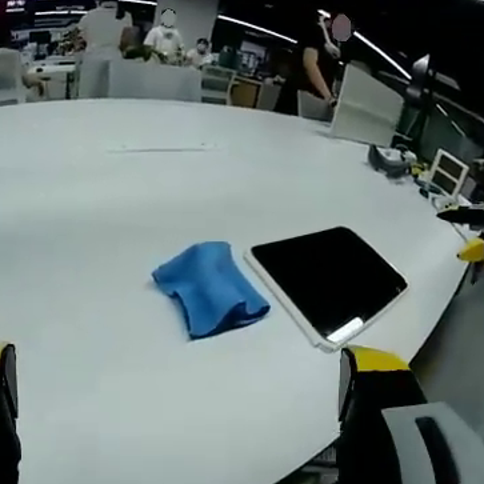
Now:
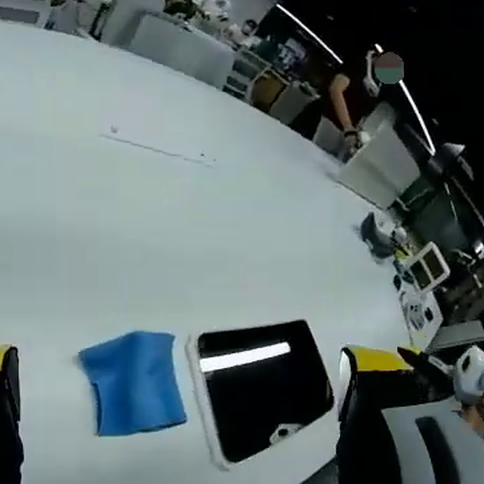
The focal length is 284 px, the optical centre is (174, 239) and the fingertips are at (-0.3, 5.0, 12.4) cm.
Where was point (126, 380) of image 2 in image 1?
[202, 283]
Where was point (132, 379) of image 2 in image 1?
[206, 280]
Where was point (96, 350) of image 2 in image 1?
[166, 266]
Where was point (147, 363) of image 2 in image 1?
[214, 264]
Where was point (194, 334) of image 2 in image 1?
[246, 248]
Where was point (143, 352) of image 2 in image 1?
[207, 257]
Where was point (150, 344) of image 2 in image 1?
[210, 250]
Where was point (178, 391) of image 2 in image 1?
[250, 284]
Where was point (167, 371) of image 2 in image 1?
[233, 269]
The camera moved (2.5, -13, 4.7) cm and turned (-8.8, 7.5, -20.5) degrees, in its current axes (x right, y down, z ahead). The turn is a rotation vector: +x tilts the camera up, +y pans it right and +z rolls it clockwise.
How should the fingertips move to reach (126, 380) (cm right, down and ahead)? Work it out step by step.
In image 1: (202, 283)
Lens distortion: too large to triangulate
Estimated depth ≈ 23.6 cm
Right of the camera ≈ -4.4 cm
Down from the camera ≈ 13.0 cm
Offset = (right, down, depth) − fingertips = (-4.4, 13.0, 23.6) − (-0.3, 5.0, 12.4) = (-4.1, 8.0, 11.2) cm
Would the fingertips close on that exact spot? no
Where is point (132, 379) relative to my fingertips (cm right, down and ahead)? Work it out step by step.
In image 1: (206, 280)
Lens distortion: too large to triangulate
Estimated depth ≈ 23.6 cm
Right of the camera ≈ -3.8 cm
Down from the camera ≈ 12.9 cm
Offset = (right, down, depth) − fingertips = (-3.8, 12.9, 23.6) − (-0.3, 5.0, 12.4) = (-3.5, 7.9, 11.2) cm
Would the fingertips close on that exact spot? no
